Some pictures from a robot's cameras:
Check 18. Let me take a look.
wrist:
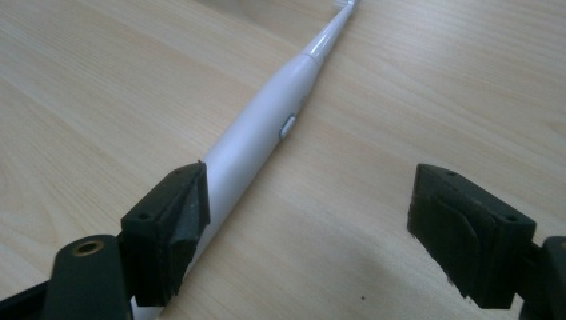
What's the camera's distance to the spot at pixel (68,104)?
around 18.2 cm
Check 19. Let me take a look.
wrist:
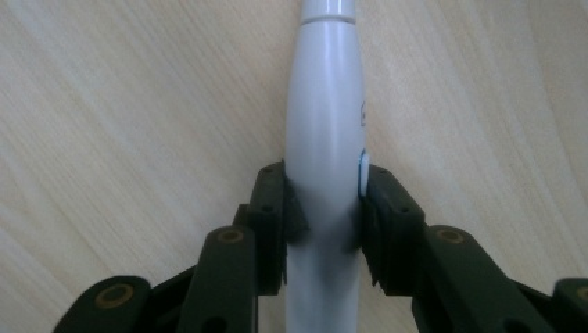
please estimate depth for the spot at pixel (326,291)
around 9.0 cm
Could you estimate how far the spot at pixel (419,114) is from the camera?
around 10.9 cm
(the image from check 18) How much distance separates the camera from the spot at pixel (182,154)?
around 16.2 cm
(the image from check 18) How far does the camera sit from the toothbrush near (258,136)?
around 14.2 cm
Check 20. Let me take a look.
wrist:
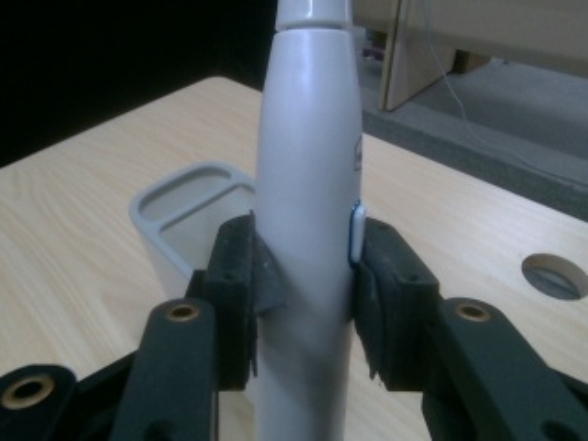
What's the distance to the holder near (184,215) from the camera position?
around 24.7 cm
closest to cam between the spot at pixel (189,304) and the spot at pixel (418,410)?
the spot at pixel (189,304)
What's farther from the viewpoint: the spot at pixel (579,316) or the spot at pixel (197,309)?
the spot at pixel (579,316)
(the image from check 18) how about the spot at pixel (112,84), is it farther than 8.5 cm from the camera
yes
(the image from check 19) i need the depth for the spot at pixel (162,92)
around 10.7 cm
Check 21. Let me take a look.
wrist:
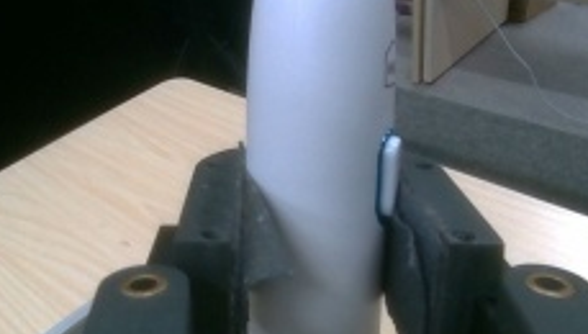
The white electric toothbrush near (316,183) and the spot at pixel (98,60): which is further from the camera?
the spot at pixel (98,60)
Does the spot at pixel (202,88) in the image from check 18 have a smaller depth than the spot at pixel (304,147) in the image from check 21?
no
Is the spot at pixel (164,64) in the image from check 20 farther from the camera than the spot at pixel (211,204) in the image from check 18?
yes
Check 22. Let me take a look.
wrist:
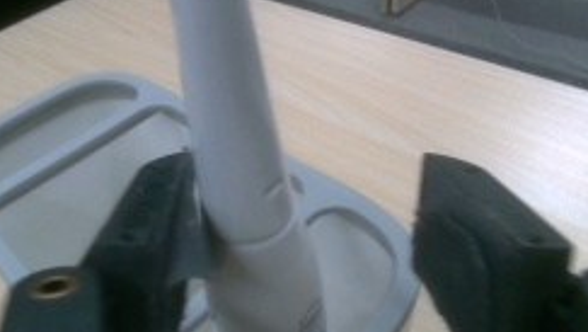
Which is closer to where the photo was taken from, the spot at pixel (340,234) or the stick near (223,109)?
the stick near (223,109)
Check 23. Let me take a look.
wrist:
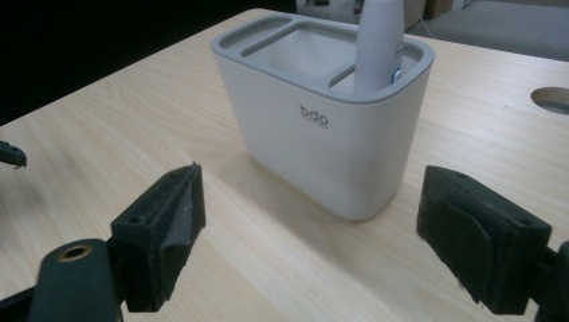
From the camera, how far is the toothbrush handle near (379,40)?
around 14.2 cm
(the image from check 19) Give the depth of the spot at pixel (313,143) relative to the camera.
around 8.4 cm
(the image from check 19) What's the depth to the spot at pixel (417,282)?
around 7.1 cm
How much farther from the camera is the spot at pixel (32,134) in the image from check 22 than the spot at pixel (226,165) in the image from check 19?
7.1 cm
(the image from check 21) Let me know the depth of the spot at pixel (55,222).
around 44.2 cm
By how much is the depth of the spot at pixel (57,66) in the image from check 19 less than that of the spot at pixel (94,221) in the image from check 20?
29.6 cm
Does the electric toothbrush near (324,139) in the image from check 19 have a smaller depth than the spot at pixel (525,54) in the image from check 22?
yes
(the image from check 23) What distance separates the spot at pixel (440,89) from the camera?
around 33.0 cm
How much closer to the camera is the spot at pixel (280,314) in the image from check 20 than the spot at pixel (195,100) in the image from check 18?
8.7 cm
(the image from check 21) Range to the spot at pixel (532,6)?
around 227.2 cm
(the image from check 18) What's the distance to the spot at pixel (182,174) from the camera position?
around 8.4 cm
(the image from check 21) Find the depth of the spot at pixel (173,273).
around 7.0 cm
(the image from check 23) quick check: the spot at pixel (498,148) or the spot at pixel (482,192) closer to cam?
the spot at pixel (482,192)
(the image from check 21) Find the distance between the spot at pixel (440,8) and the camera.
around 182.4 cm
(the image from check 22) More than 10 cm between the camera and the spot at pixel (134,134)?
yes
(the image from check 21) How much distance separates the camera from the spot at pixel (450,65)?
around 202.9 cm
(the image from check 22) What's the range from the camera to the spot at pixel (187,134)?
around 18.9 cm
